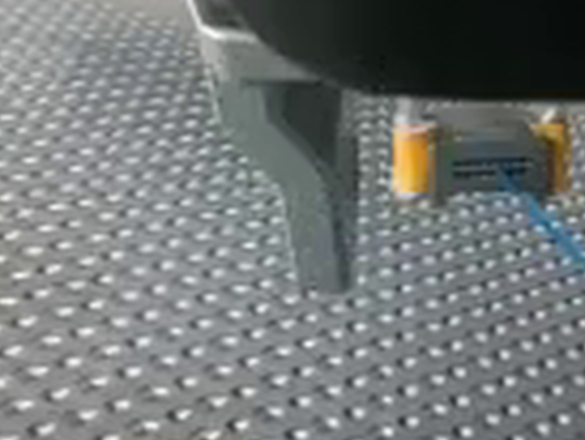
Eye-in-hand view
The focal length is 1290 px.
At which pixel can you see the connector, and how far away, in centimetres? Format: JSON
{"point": [484, 160], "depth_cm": 46.4}
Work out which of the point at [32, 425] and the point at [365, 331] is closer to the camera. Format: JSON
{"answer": "point at [32, 425]"}
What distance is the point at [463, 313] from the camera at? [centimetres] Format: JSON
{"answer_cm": 54.8}
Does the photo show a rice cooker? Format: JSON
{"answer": false}
